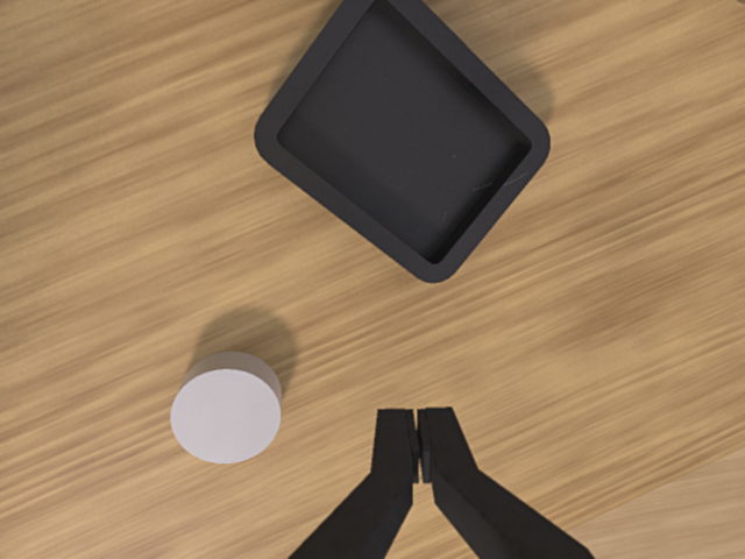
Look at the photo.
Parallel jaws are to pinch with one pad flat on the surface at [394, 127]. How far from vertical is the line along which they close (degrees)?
0°
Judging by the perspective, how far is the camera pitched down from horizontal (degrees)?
72°
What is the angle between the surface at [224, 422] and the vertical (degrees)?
90°
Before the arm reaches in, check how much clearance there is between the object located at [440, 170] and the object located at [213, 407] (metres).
0.066 m
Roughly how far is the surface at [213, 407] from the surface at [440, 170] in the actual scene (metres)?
0.125 m
